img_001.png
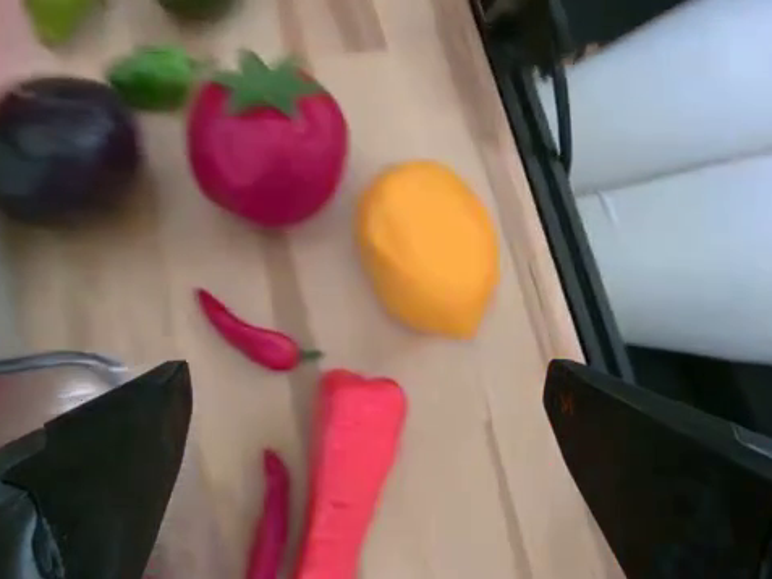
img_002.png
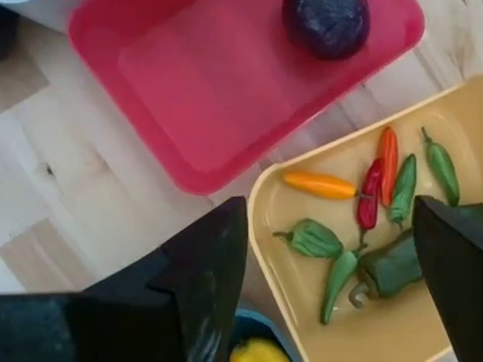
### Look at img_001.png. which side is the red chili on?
left

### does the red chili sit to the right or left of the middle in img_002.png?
right

